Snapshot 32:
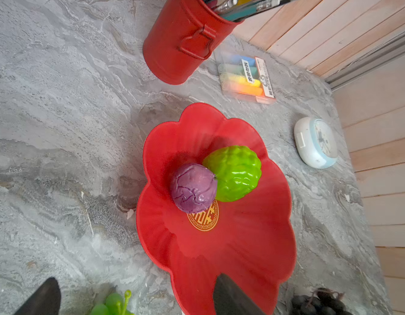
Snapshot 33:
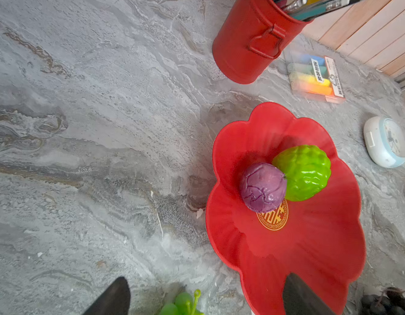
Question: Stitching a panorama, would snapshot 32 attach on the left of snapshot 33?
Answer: no

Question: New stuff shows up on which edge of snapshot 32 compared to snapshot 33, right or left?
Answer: right

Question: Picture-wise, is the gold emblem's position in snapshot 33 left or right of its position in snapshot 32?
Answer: right

